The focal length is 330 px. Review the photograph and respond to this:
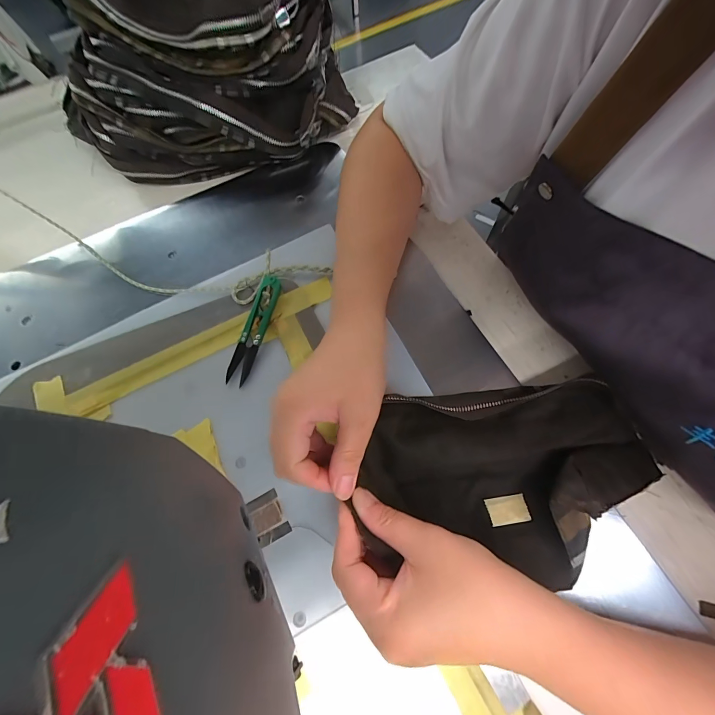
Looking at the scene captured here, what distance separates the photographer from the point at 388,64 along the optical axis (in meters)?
0.86

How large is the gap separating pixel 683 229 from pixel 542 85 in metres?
0.12

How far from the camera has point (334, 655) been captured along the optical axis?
0.22 m

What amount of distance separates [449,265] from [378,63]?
84.0cm

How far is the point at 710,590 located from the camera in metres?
0.23

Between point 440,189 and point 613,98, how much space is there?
0.14 meters

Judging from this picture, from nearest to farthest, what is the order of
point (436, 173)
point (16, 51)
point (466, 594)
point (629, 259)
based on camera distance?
point (466, 594)
point (629, 259)
point (436, 173)
point (16, 51)

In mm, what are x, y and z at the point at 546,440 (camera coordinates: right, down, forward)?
(140, 62, 246)

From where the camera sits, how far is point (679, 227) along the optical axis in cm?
18.2

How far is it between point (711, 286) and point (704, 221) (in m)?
0.04

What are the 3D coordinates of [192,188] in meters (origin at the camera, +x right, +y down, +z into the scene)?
(-0.205, -0.210, 0.412)

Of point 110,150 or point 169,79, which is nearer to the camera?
point 169,79

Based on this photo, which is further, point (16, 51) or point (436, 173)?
point (16, 51)

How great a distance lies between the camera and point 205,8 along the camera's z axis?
1.017 feet

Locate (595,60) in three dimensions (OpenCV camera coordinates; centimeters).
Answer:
(13.2, -16.5, 18.4)

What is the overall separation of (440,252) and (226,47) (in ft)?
0.91

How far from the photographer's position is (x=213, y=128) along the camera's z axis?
34.9 cm

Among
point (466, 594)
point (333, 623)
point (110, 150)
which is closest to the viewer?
point (466, 594)

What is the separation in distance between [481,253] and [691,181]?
0.580ft

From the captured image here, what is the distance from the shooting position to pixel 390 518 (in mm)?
201

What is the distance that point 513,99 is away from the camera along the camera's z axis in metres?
0.22

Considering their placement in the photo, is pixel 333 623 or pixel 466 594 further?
pixel 333 623

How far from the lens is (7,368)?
310 millimetres
